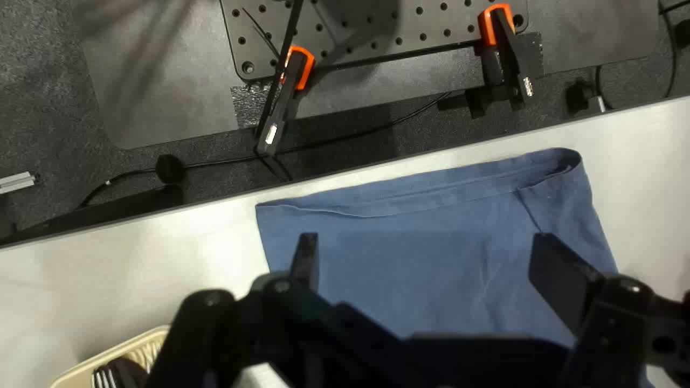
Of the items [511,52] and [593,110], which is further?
[593,110]

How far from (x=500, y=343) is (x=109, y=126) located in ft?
1.441

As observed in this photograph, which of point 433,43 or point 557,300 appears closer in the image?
point 557,300

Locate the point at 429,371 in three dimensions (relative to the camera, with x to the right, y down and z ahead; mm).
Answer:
(15, 33, 74)

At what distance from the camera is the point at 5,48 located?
3.714ft

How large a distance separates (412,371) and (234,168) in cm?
124.8

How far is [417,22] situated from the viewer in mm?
409

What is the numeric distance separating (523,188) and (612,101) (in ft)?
3.951

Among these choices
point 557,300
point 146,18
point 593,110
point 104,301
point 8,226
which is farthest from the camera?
point 593,110

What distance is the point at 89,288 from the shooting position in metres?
0.434

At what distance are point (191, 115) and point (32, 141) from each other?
3.602 ft

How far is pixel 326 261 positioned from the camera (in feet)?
1.504

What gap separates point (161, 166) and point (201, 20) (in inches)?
34.89

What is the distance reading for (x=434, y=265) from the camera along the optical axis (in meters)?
0.471

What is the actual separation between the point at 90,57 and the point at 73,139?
977 millimetres

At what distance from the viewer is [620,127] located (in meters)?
0.460

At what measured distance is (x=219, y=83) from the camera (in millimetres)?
413

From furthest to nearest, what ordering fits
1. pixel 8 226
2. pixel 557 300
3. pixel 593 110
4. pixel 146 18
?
pixel 593 110 → pixel 8 226 → pixel 146 18 → pixel 557 300

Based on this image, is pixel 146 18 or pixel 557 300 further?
pixel 146 18

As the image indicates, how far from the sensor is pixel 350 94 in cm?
42.8

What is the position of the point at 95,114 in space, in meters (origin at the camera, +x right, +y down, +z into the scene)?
(-0.756, -0.241, 1.187)

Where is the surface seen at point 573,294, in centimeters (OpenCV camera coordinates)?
(7.4, 3.3, 13.0)

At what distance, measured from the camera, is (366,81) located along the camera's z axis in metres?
0.427
